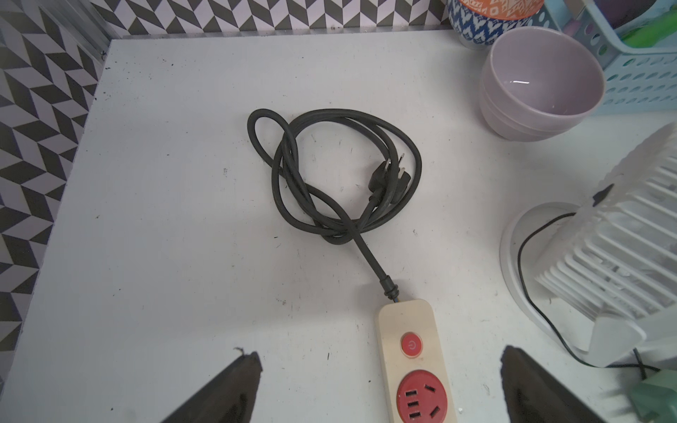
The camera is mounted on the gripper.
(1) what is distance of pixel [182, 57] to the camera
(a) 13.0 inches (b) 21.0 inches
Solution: (a)
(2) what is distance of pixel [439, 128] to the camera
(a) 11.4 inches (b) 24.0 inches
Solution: (a)
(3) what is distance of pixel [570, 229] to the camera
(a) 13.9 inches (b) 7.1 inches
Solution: (b)
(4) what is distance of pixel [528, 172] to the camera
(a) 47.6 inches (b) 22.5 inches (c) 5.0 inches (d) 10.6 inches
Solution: (d)
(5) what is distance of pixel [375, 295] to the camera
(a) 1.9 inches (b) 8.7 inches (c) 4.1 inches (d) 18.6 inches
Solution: (b)
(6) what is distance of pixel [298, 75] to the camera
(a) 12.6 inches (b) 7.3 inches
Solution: (a)
